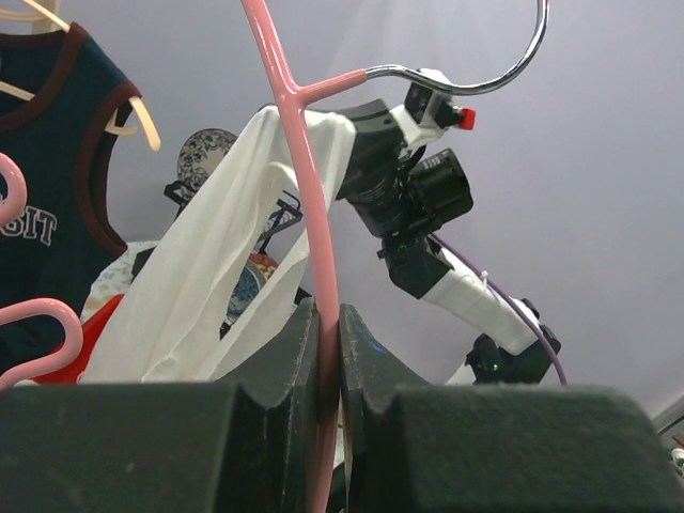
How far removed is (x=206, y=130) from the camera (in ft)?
2.517

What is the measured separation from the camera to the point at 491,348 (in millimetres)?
602

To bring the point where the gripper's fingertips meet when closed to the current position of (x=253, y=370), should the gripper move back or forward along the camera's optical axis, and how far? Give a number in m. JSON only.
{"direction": "back", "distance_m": 0.065}

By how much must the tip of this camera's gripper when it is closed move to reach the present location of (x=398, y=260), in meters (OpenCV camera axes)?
(0.075, -0.018, 0.327)

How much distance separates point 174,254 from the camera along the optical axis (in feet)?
1.126

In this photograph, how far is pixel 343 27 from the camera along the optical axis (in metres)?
1.038

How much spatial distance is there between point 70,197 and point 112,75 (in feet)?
0.577

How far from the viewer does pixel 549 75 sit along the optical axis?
0.774 metres

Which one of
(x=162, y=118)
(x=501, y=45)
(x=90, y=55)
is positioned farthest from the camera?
(x=162, y=118)

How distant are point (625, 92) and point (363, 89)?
54.8 cm

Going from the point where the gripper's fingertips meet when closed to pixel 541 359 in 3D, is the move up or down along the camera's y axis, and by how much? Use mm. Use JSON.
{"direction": "down", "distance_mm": 114}

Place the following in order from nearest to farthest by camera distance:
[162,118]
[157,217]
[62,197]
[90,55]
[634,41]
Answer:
[90,55] → [62,197] → [634,41] → [162,118] → [157,217]

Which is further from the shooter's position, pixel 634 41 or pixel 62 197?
pixel 634 41

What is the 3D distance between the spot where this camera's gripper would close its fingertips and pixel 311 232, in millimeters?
35

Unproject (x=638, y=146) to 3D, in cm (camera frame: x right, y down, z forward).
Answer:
(51.8, -19.3, 70.3)

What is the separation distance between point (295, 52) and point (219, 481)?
1104 mm

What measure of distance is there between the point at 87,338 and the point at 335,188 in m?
0.540

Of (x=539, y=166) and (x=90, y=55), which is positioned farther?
(x=539, y=166)

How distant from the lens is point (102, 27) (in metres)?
0.721

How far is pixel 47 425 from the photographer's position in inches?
1.27

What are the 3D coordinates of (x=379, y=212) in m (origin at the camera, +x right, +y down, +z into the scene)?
(0.049, -0.051, 0.443)

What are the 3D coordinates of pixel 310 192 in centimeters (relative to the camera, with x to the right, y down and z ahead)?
(-0.7, -2.0, 12.6)

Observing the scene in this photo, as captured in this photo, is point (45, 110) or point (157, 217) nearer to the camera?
point (45, 110)

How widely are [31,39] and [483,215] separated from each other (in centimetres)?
79.1

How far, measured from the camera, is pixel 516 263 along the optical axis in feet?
2.779

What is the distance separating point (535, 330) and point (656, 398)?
0.388 meters

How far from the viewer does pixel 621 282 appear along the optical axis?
74.0 cm
